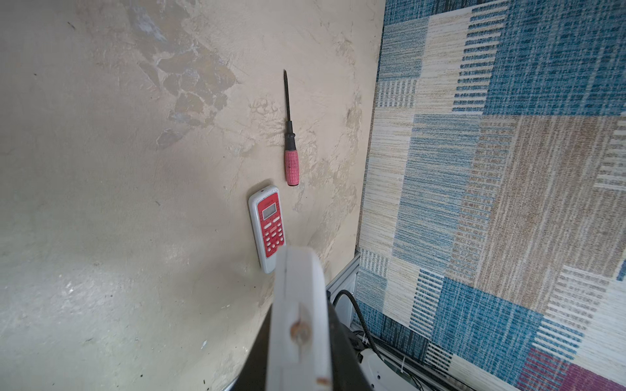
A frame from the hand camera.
camera depth of the spot at pixel (303,89) (inches): 14.4
the spot at pixel (170,311) depth from viewpoint (inches): 10.1
the spot at pixel (437,293) depth estimate (inches): 24.5
the spot at pixel (362,293) distance from viewpoint (inches): 30.7
depth of the spot at pixel (336,171) (inches): 20.1
